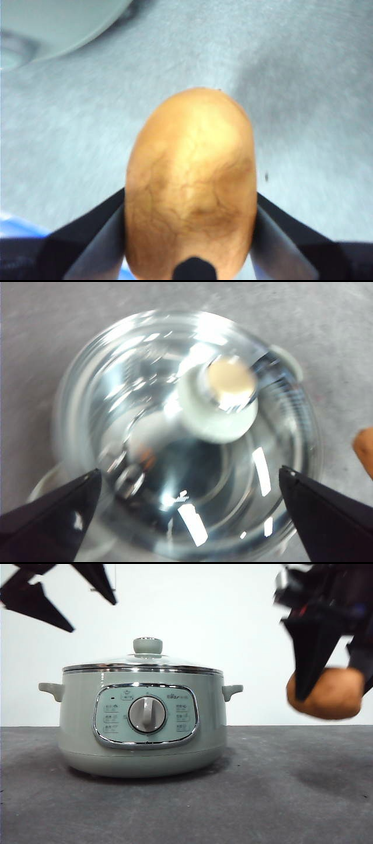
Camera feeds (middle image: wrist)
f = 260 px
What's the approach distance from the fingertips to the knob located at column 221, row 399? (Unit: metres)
0.066
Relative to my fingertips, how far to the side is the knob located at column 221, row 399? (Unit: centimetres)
right: 2.2
